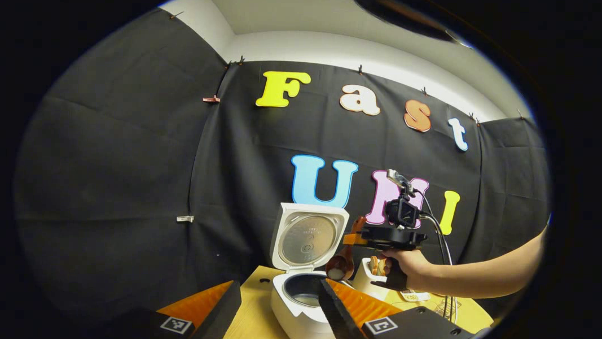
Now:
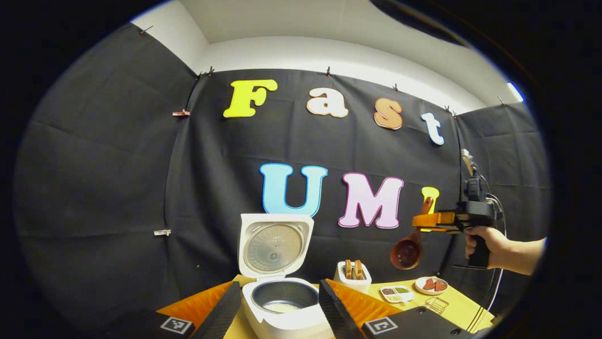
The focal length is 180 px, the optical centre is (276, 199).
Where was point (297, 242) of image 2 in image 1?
[330, 235]
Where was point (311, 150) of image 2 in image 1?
[343, 144]
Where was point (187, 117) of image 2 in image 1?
[217, 103]
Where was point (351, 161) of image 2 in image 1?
[381, 159]
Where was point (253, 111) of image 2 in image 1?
[286, 102]
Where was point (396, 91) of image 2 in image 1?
[424, 94]
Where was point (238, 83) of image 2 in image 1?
[271, 73]
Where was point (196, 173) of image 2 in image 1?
[224, 160]
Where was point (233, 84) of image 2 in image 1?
[266, 74]
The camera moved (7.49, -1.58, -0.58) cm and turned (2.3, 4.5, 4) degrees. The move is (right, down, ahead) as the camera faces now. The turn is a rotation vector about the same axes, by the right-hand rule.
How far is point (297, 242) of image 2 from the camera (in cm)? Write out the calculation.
Same point in image 1: (330, 235)
Lens distortion: too large to triangulate
Estimated depth ≈ 57.6 cm
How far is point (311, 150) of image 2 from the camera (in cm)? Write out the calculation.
Same point in image 1: (343, 144)
Lens distortion: too large to triangulate
Estimated depth ≈ 86.9 cm
